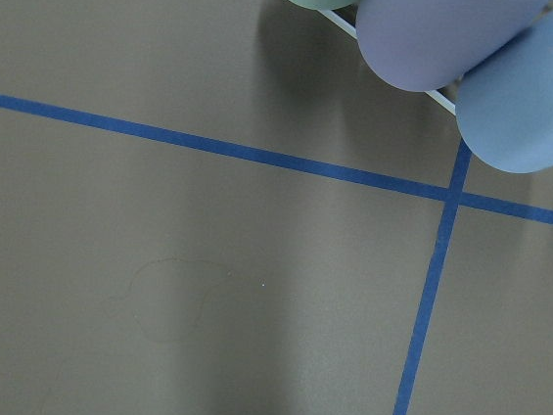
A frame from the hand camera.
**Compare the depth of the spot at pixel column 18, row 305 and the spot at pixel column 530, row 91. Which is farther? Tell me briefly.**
The more distant is the spot at pixel column 18, row 305.

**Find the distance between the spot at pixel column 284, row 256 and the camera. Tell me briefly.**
348 mm or so.

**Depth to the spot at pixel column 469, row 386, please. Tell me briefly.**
341 mm, roughly.

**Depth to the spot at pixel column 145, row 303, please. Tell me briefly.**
I'd say 361 mm.

